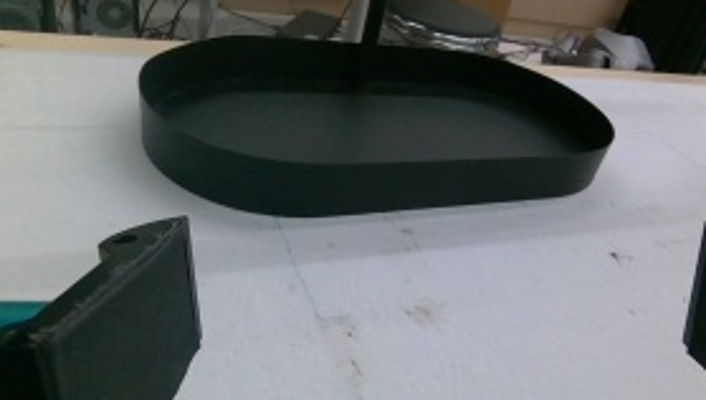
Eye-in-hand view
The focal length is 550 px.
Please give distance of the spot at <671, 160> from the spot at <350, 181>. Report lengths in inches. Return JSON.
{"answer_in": 12.3}

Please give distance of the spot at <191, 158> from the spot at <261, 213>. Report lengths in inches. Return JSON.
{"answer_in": 1.6}

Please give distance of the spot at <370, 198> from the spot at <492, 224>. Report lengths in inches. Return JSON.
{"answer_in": 2.8}

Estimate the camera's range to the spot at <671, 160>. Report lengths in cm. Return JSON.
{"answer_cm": 43.3}

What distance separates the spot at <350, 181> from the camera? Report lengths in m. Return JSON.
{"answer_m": 0.266}

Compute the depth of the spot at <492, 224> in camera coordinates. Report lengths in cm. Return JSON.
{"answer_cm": 29.8}

